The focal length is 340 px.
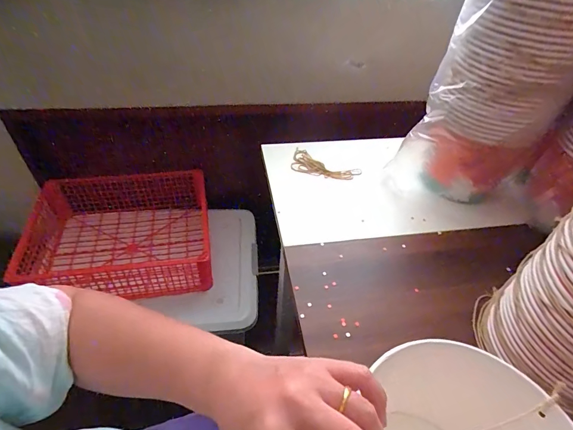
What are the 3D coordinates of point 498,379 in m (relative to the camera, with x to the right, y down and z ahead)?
(0.167, 0.129, 0.267)

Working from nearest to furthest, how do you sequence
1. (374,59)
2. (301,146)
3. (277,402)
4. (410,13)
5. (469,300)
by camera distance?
(277,402) → (469,300) → (301,146) → (410,13) → (374,59)

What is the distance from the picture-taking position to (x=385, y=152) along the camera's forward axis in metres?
0.743

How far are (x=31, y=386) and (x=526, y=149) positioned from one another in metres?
0.666

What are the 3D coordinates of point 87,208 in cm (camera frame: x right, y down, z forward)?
(-62.7, -2.0, 106.4)

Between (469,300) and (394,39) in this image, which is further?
(394,39)

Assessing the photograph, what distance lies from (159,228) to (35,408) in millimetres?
823

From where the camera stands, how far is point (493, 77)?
46.3 cm

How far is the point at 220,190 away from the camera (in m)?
1.061

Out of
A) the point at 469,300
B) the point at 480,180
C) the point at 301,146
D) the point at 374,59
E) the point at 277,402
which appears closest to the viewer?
the point at 277,402

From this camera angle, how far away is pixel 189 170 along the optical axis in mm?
979

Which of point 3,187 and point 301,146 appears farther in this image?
point 3,187

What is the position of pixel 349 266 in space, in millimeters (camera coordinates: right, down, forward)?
(91, 75, 490)

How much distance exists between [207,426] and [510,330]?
444 mm

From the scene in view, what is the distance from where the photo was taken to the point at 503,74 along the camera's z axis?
455 mm

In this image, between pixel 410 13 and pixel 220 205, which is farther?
pixel 220 205

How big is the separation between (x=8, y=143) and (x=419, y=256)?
1.044m

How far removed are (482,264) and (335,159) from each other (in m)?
0.348

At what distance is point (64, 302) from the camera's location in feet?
0.979

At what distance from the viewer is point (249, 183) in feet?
3.388

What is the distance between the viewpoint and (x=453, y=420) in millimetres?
288

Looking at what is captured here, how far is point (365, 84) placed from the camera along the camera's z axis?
108.8cm

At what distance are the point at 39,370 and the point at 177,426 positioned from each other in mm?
333
